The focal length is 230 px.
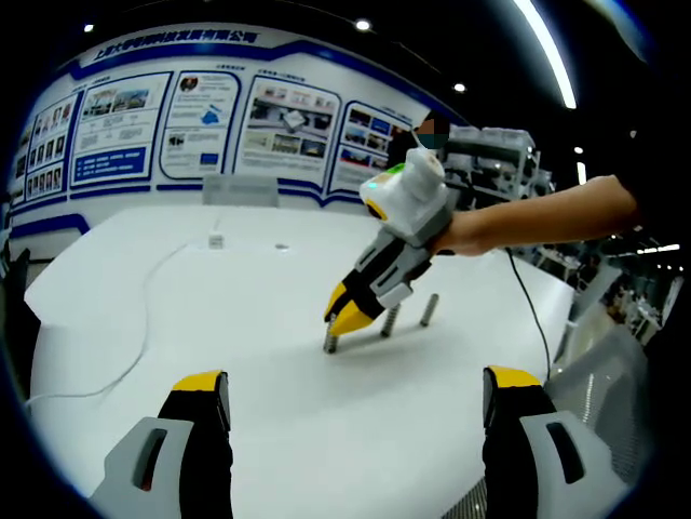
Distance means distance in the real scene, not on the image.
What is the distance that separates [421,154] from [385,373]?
23.5 cm

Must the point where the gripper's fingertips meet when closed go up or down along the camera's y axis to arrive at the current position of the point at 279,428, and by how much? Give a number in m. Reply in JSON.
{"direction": "down", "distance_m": 0.085}

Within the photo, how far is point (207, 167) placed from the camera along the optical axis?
1644 millimetres

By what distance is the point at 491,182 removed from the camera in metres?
1.973

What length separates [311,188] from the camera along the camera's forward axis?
7.460 feet

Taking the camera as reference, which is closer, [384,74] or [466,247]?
[466,247]

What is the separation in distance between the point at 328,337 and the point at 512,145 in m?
2.605

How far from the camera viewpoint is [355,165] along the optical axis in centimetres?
239.1

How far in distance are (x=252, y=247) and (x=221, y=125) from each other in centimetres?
183.1

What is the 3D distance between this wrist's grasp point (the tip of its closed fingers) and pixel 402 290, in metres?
0.108

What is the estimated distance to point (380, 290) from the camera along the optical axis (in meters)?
0.215

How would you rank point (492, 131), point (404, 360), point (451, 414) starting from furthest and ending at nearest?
point (492, 131), point (404, 360), point (451, 414)

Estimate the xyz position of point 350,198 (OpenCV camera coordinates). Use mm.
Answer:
(-21, -759, 2542)

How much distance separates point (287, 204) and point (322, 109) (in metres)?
1.069

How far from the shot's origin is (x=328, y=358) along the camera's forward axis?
25.5 centimetres

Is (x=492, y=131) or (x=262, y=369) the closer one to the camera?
(x=262, y=369)

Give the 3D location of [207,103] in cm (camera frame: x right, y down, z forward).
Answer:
(-129.5, -144.8, 135.5)

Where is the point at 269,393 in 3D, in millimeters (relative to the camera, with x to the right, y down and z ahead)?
(-81, 126, 189)

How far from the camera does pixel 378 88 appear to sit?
207.2cm

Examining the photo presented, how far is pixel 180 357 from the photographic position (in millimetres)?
186

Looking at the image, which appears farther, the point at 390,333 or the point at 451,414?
the point at 390,333

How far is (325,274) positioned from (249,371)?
29.0 centimetres

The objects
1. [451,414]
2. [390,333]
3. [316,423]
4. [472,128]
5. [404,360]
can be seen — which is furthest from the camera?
[472,128]

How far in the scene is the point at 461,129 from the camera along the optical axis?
2.279 meters

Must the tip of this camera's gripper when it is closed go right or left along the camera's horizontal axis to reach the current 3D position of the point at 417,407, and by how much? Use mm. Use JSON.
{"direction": "right", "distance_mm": 66}

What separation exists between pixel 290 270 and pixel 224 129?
6.423ft

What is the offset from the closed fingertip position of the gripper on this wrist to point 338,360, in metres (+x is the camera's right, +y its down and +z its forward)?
(-0.020, 0.055, 0.140)
